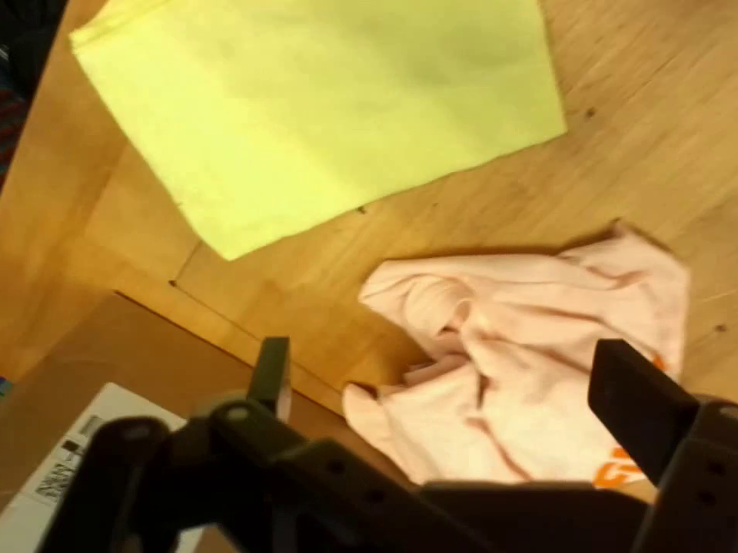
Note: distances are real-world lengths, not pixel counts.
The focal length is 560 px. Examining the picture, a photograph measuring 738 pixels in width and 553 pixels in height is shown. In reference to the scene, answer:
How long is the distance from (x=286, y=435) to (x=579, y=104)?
28.6cm

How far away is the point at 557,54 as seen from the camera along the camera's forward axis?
0.313 metres

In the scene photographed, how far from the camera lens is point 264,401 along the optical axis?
0.123 meters

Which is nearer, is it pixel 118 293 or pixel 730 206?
pixel 730 206

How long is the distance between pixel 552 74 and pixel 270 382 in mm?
261

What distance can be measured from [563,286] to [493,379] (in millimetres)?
75

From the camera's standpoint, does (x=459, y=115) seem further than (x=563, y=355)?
No

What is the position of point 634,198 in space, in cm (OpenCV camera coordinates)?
(15.9, -4.7, 35.0)

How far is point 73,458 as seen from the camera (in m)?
0.323

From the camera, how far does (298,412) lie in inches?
18.05

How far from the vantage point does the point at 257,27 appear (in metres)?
0.323

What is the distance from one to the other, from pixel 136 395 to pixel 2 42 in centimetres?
128.2

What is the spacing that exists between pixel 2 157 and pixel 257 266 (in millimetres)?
912

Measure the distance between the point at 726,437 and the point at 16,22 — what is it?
1.536m

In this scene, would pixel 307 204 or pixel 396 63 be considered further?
pixel 307 204

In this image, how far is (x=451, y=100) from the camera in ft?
1.078

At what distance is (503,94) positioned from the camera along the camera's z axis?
0.323 m

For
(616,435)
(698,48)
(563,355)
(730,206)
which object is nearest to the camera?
(616,435)

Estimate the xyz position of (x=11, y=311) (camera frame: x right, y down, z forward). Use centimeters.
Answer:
(-31.2, 3.1, 47.5)

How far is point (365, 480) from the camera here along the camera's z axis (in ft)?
0.289

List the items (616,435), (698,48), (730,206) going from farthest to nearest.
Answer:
1. (730,206)
2. (698,48)
3. (616,435)

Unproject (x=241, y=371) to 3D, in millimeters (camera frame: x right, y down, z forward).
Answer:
(-105, 79, 461)

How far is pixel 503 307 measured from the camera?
383 millimetres
